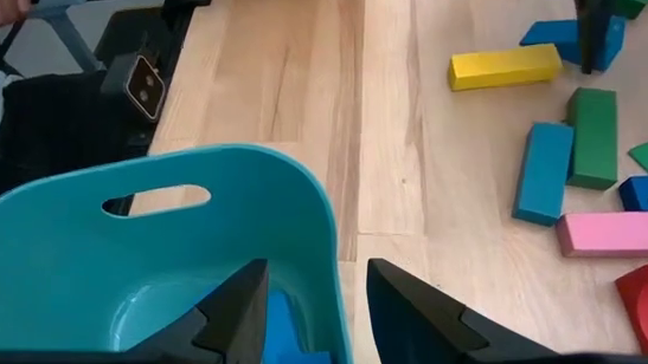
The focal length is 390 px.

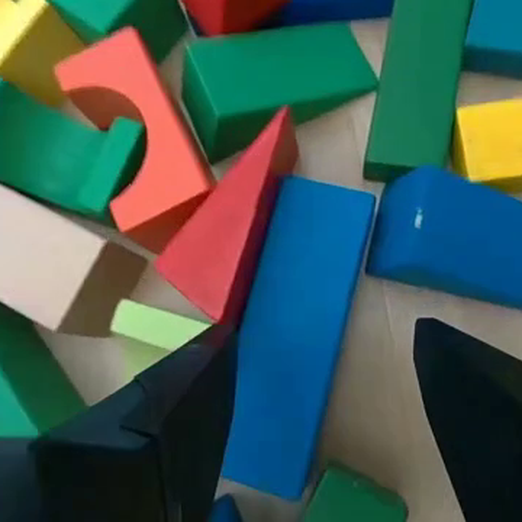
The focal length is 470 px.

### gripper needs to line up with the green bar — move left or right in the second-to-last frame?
Right.

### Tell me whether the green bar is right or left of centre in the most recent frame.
Right.

